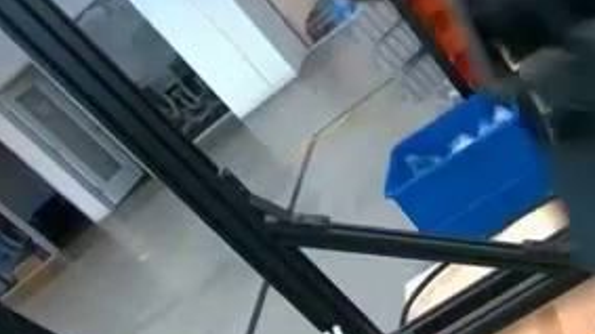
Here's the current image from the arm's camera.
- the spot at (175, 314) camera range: 4374 millimeters
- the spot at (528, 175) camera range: 2199 millimeters
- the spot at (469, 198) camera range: 2267 millimeters
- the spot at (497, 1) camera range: 252 millimeters
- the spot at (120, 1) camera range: 5944 millimeters
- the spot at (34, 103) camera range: 6258 millimeters
